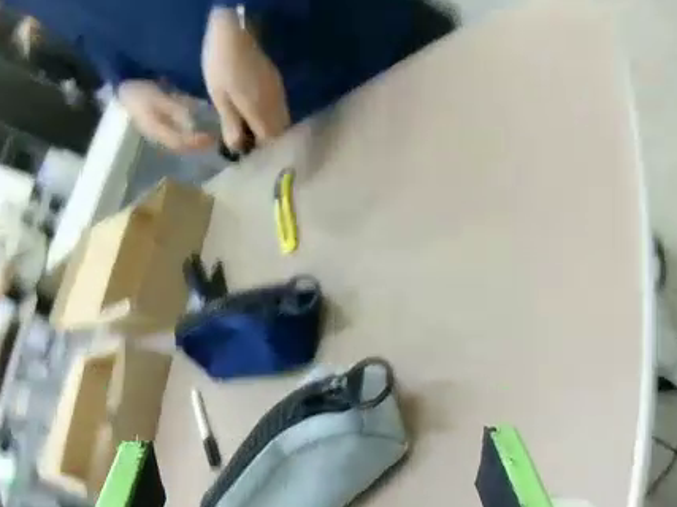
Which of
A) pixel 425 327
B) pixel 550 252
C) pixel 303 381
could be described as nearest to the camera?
pixel 550 252

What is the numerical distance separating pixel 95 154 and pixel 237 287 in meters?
1.959

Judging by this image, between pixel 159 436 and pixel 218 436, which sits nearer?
pixel 218 436

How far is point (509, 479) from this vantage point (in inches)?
4.39

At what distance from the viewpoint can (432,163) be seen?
54.9 centimetres

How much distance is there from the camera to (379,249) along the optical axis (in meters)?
0.560

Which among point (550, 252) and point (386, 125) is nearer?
point (550, 252)

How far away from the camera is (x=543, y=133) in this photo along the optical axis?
450mm

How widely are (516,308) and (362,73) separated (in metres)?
0.483

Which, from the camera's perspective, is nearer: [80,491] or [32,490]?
[80,491]

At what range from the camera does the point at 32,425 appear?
2.236 meters

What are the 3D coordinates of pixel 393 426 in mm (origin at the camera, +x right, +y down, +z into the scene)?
(42, 127, 412)

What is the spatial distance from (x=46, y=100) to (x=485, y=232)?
6553mm

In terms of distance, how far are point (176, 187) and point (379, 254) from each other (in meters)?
0.478

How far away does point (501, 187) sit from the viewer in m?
0.464

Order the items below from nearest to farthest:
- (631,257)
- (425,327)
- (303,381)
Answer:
(631,257)
(425,327)
(303,381)

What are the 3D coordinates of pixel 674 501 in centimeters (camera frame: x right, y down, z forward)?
(66.3, 45.9, 91.7)

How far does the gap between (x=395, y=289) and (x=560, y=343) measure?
0.183 metres

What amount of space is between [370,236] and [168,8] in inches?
16.44

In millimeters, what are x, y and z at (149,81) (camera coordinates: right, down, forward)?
(-287, -271, 840)

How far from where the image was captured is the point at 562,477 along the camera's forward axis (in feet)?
1.062

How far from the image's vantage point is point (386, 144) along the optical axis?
0.620 m

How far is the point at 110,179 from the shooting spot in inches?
80.33
